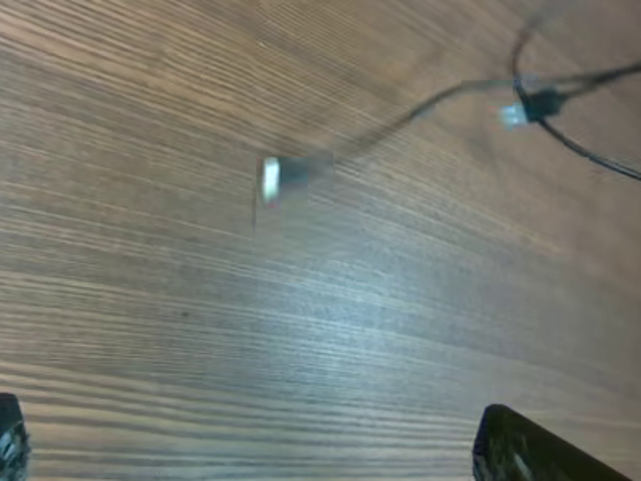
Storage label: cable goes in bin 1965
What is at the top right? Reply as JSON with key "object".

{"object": "black cable with a connector"}

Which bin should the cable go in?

Bin 1965

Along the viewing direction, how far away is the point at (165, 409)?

Approx. 236 millimetres

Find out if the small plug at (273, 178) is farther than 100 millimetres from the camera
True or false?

True

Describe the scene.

Thin dark cables with small connectors lie on a brown wood-grain surface. Light reflects off the middle of the surface, and dark gripper tips show at the bottom corners. The picture is somewhat blurry.

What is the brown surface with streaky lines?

A wood-grain surface

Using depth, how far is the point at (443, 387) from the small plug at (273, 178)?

Approx. 187 millimetres

